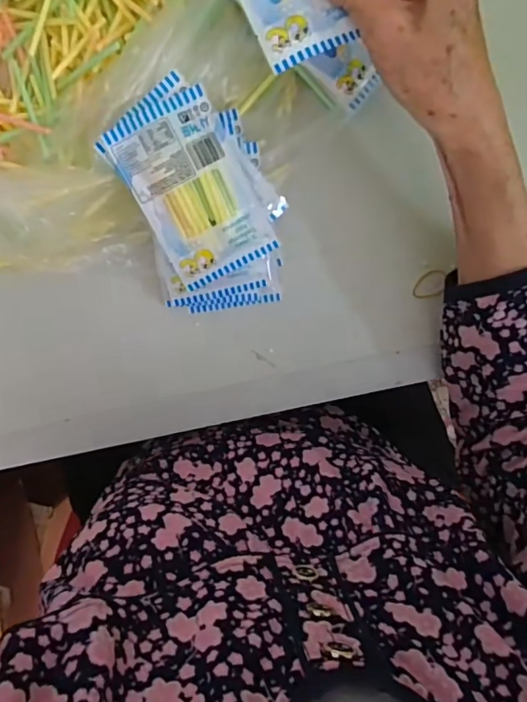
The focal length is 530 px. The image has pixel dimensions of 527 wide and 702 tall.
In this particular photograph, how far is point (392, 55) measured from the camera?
257 mm

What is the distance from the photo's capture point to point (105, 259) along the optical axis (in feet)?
1.11

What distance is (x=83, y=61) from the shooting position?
1.082 feet

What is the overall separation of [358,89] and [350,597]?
0.993 feet

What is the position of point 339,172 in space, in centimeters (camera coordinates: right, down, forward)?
(5.2, -12.2, 36.5)

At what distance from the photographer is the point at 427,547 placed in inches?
11.94

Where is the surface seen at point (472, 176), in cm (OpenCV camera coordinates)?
(11.1, -9.3, 28.4)

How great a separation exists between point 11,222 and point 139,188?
0.250 ft

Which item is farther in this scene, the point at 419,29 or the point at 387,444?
the point at 387,444

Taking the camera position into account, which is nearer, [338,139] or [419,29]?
[419,29]

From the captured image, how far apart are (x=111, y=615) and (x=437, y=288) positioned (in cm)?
27.7

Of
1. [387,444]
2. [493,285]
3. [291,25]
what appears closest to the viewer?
[291,25]

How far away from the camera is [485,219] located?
29.4cm

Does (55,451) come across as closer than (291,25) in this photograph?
No

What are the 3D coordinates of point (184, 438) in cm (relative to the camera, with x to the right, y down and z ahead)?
(-6.4, 7.1, 43.3)

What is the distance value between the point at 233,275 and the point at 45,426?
0.19m

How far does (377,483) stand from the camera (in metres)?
0.34

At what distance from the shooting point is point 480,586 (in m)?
0.27

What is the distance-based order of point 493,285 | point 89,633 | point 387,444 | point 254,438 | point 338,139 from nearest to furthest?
point 89,633, point 493,285, point 338,139, point 254,438, point 387,444

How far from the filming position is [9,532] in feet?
2.02

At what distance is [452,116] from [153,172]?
0.547ft

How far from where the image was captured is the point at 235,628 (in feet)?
0.81

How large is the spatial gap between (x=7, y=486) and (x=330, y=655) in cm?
51.6
